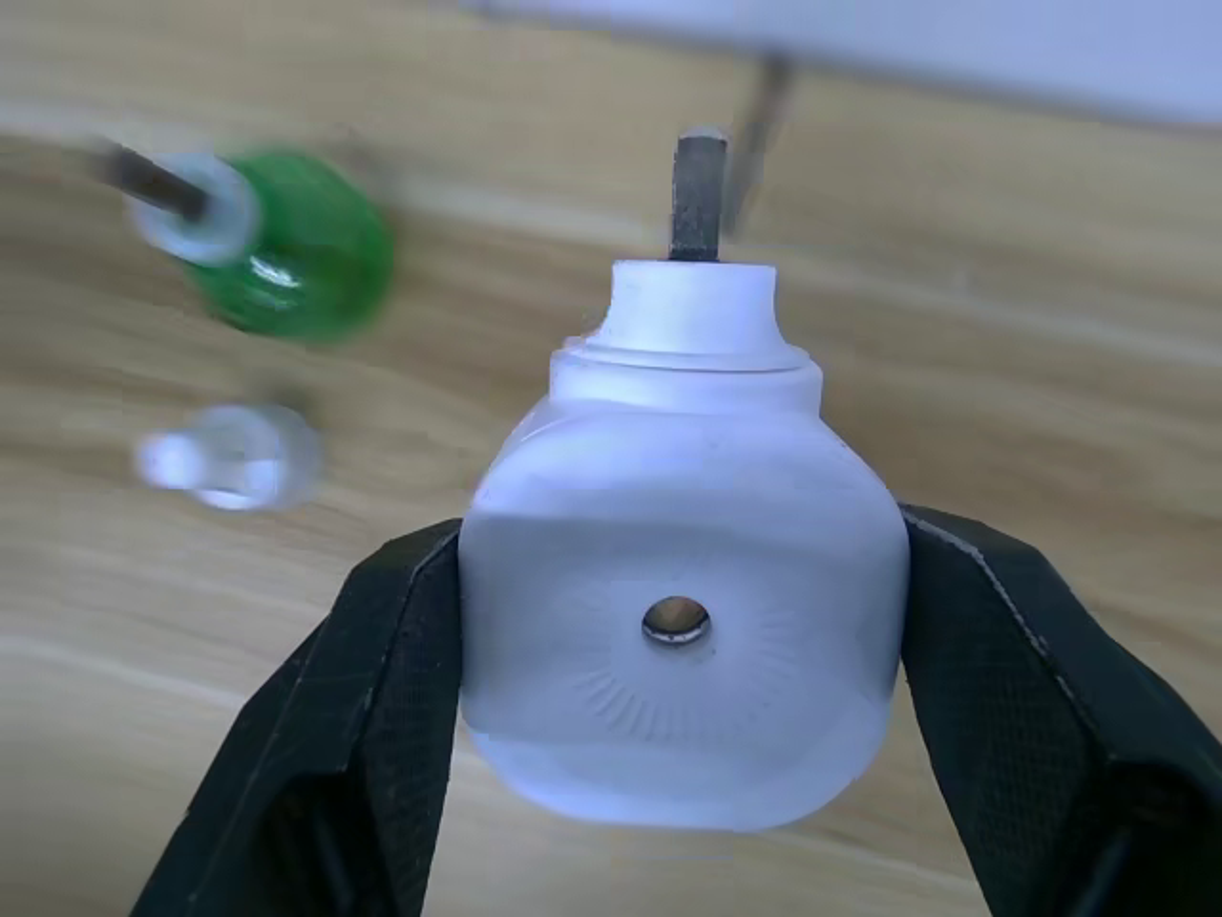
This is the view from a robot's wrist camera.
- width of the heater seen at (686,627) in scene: 47 mm
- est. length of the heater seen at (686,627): 90 mm
